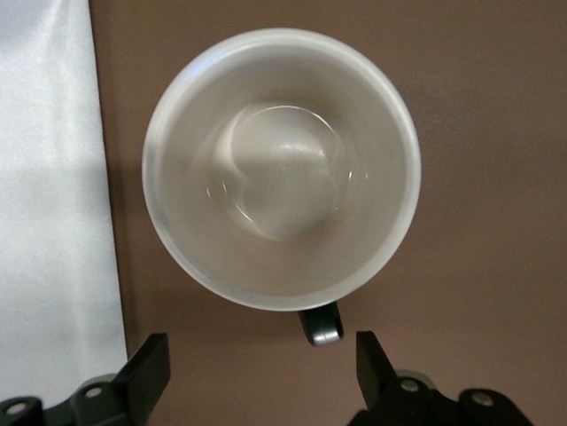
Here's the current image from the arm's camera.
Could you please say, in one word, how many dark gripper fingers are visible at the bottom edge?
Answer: Two
How far is pixel (312, 309) from where the picture was taken, in metres? Roughly is fine. Use a full sentence.
Answer: The distance from the camera to pixel (312, 309) is 0.18 m.
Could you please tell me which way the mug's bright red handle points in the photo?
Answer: The handle is black, pointing down.
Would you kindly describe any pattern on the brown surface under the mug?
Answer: The brown surface looks plain, with no clear pattern.
depth of the white mug near (281, 169)
Measure in metres. Roughly is fine. Use a full sentence.
Answer: Seen from the camera, the white mug near (281, 169) lies at a depth of 0.19 m.
How much distance lies between the white mug near (281, 169) and pixel (27, 345), point to point, in metres? Roughly is fine. Use a full sentence.
Answer: In the real scene, the white mug near (281, 169) and pixel (27, 345) are separated by 0.19 m, point to point.
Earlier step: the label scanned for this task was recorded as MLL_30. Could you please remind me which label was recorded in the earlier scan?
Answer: MLL_30
